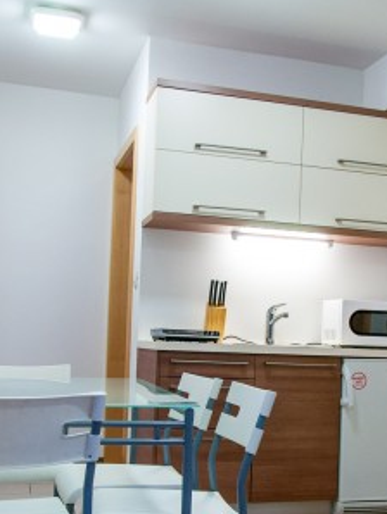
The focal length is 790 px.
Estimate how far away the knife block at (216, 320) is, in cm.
431.6
